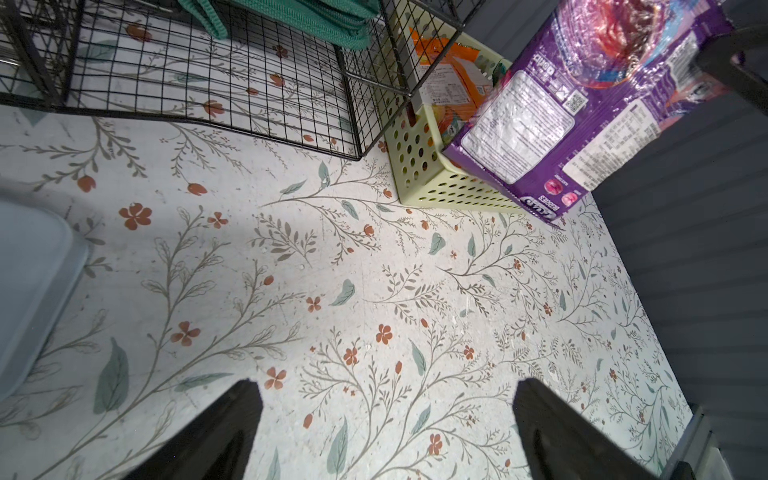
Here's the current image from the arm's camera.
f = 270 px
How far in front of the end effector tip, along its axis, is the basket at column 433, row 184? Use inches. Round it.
8
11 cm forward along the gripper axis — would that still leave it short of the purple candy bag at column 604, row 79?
Yes.
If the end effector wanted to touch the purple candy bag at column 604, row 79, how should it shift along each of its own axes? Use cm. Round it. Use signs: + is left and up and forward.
-16, 10, 16
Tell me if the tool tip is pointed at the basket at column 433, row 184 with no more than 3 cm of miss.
No.
